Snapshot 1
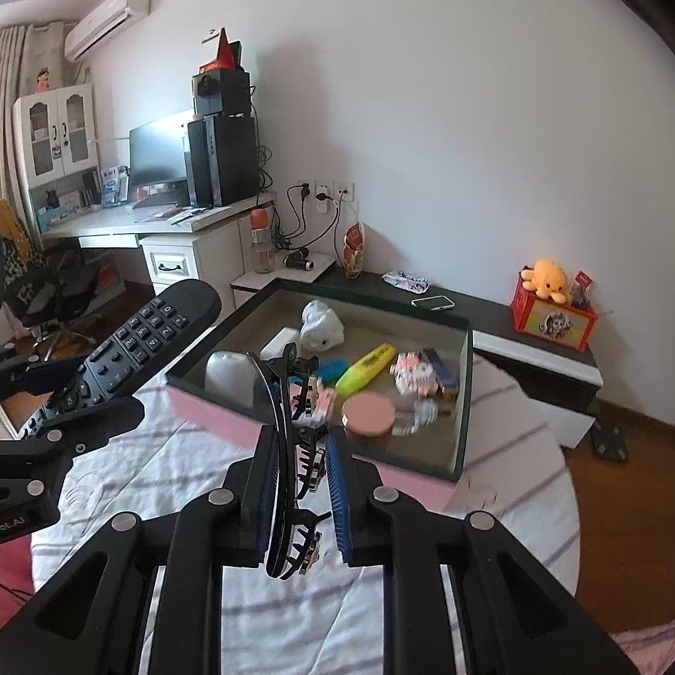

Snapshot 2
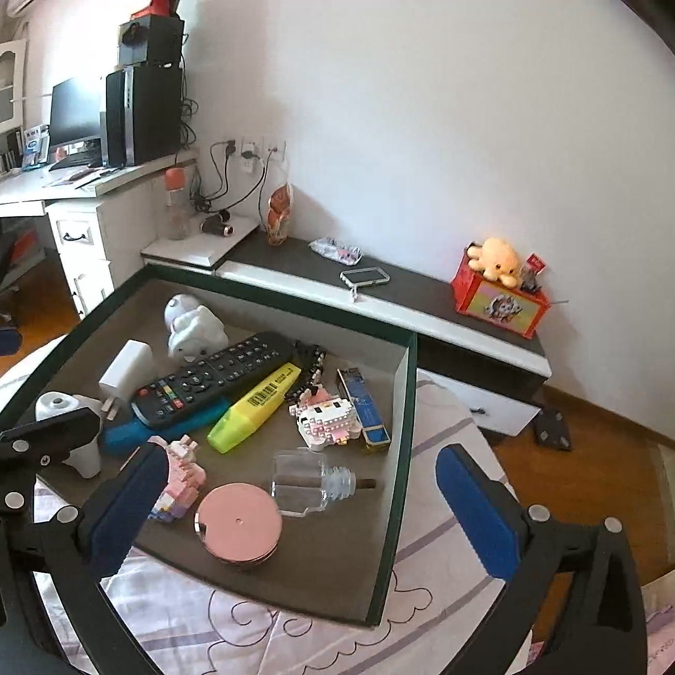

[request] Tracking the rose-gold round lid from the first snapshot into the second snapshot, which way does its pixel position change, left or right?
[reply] left
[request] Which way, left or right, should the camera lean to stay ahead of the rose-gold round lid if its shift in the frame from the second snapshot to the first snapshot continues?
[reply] right
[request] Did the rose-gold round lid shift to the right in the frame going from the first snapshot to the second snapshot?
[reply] no
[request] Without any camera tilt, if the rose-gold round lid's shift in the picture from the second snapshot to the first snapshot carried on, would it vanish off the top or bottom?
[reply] top
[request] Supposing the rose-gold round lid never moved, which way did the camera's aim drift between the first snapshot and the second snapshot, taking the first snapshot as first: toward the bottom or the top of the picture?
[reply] the top
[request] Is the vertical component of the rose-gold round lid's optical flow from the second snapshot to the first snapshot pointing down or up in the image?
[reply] up
